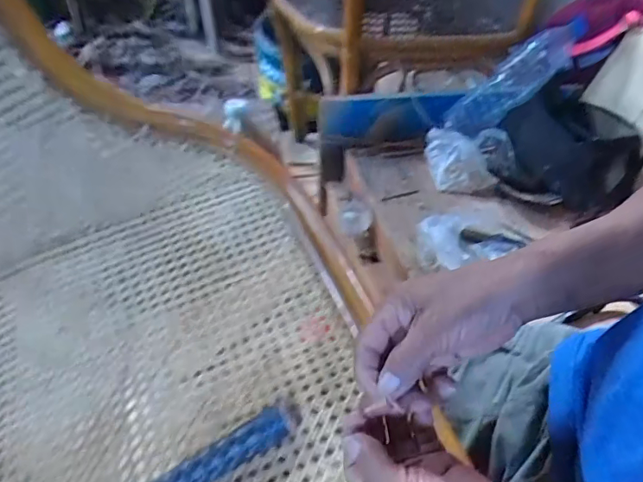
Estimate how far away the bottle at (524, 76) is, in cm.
85.1
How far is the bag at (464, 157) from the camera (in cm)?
82.9
